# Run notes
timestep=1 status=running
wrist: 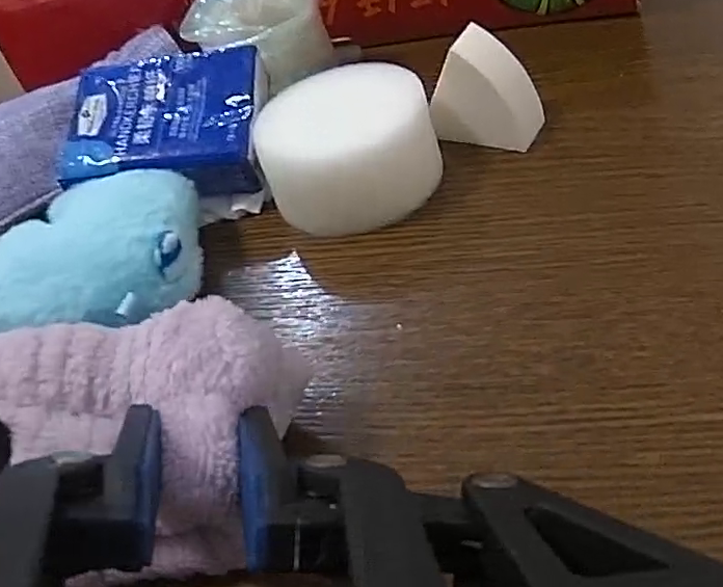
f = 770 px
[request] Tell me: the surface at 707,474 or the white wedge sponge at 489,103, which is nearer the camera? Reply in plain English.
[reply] I'd say the surface at 707,474.
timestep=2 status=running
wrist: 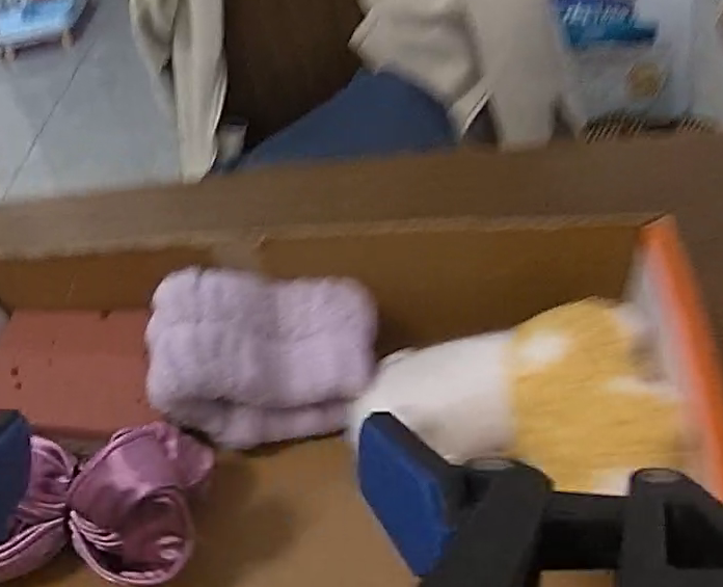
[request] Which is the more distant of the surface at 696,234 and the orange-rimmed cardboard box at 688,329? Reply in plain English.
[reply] I think the surface at 696,234.
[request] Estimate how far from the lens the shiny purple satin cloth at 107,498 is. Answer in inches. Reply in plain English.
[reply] Maybe 9.6 inches.
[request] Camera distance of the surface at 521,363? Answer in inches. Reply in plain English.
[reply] 10.8 inches.
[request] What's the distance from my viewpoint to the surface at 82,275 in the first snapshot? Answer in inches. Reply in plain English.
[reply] 8.1 inches from the camera.
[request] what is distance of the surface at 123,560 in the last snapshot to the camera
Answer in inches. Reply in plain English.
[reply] Around 10.4 inches.
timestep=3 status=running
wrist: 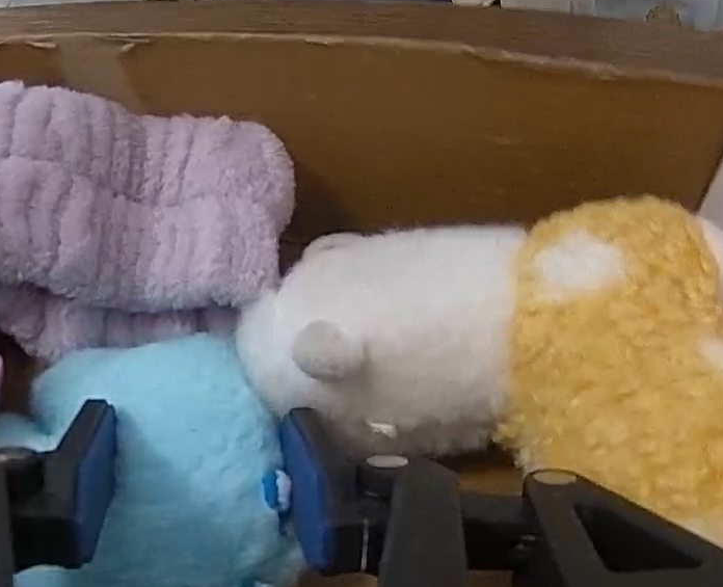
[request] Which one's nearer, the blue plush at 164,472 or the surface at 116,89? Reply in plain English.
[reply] The blue plush at 164,472, I think.
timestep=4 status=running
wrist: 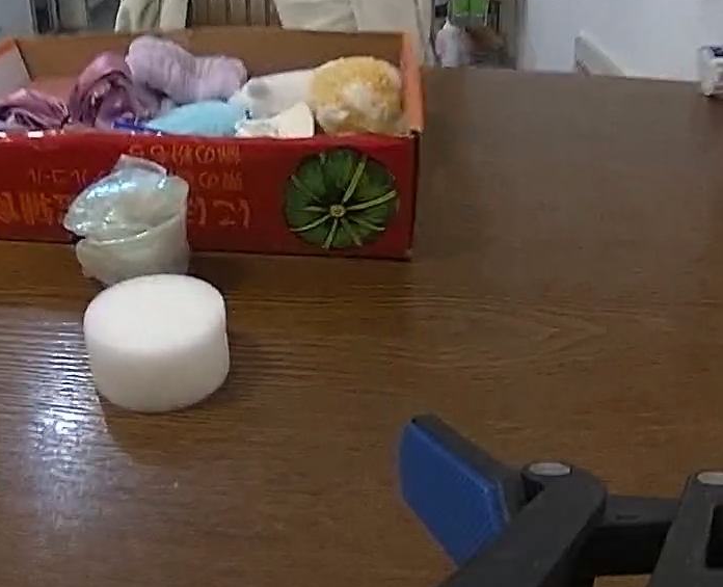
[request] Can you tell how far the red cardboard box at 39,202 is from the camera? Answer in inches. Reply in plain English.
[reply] Roughly 15.5 inches from the viewpoint.
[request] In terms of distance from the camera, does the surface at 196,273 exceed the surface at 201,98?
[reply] no
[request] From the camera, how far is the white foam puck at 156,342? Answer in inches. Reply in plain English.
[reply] Estimated at 11.5 inches.
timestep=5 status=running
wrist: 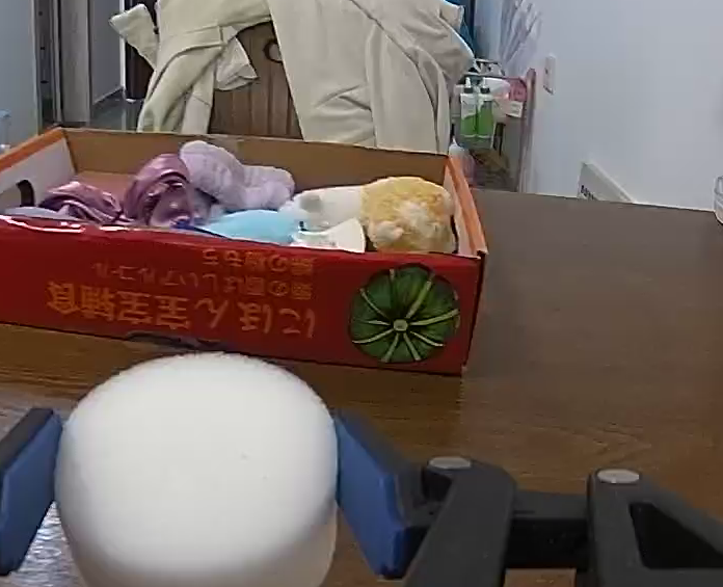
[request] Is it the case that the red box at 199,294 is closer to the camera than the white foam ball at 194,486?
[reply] no
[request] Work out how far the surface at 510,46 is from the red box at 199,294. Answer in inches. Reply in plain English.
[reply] About 84.3 inches, straight-line.
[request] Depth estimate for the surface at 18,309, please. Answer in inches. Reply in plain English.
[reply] 16.3 inches or so.
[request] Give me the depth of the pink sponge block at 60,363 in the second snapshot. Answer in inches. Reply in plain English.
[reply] Somewhere near 12.9 inches.
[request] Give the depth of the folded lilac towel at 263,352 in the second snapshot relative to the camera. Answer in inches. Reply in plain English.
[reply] Looks like 12.0 inches.
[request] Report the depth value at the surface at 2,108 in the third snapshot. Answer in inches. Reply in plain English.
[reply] 6.7 inches, roughly.
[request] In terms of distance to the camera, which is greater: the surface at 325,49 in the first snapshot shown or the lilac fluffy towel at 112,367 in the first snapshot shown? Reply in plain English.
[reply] The surface at 325,49 in the first snapshot shown is the farther one.
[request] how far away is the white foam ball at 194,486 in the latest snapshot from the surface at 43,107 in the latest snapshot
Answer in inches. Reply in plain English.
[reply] Best guess: 152.9 inches.
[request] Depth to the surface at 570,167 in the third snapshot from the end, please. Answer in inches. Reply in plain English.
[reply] It's about 7.6 inches away.
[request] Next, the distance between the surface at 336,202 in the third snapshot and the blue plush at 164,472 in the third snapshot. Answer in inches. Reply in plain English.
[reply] Close to 3.8 inches.
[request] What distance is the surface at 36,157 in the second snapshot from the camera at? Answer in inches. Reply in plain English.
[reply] It's roughly 76.2 inches from the lens.
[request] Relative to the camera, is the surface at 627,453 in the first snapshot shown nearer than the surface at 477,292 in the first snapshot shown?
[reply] yes
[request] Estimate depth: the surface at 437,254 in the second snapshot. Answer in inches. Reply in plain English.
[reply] 12.4 inches.
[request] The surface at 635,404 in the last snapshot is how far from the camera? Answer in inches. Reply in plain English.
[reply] It's roughly 16.0 inches from the lens.
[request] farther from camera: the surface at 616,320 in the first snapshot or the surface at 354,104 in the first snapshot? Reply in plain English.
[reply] The surface at 354,104 in the first snapshot, I'd say.
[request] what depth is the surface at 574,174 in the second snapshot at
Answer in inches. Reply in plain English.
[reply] The surface at 574,174 in the second snapshot sits about 17.0 inches away.
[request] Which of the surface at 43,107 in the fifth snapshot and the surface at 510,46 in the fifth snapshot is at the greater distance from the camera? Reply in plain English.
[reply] The surface at 43,107 in the fifth snapshot, it's more distant.
